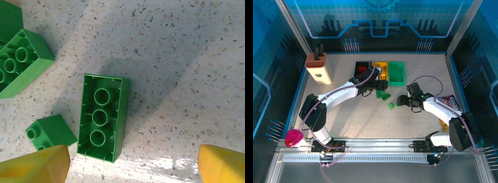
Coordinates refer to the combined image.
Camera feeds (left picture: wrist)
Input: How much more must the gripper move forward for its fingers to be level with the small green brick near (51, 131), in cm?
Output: Approximately 4.3cm
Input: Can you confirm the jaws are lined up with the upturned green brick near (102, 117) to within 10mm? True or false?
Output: False
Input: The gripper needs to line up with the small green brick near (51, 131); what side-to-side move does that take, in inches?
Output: Left by 2.6in
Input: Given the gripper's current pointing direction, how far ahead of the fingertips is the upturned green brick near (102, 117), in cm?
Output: Approximately 4.5cm
